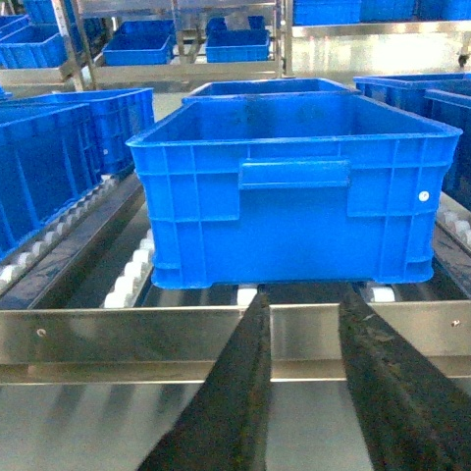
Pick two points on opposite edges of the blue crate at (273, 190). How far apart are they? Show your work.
True span: about 29.1 cm
Edge pixels: (147, 194), (441, 186)
Span in the image = sqrt((441 - 147)^2 + (194 - 186)^2) = 294 px
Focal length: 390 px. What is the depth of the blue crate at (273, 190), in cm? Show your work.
Depth = focal length * true span / span in the image = 390 * 29.1 / 294 = 38.6 cm
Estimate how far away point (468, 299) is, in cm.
37.2
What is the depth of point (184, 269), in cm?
41.5
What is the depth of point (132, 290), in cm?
49.2
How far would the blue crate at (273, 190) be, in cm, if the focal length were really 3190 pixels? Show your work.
Depth = focal length * true span / span in the image = 3190 * 29.1 / 294 = 315.7 cm
